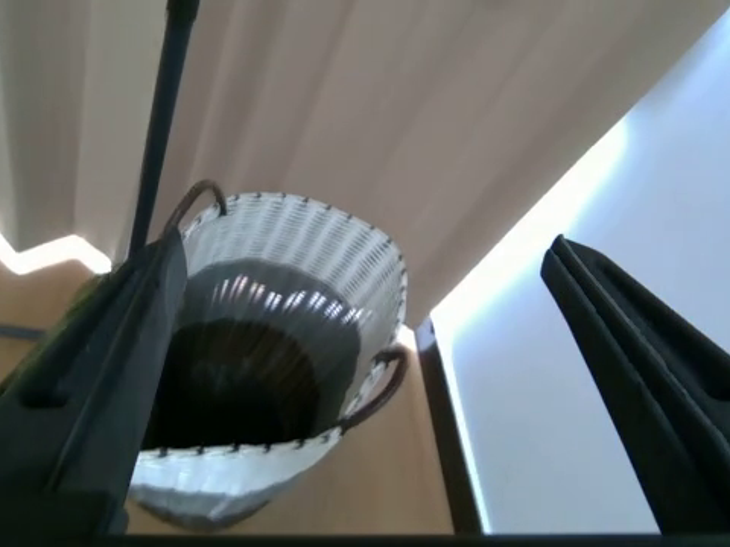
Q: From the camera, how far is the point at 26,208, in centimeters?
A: 92.3 centimeters
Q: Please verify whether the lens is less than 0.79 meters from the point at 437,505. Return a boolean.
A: False
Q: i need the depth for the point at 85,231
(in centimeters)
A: 99.5 centimeters
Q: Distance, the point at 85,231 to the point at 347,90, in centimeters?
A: 61.2 centimeters
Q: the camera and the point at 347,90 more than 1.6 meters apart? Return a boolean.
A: False
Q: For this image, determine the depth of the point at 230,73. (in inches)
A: 31.1 inches
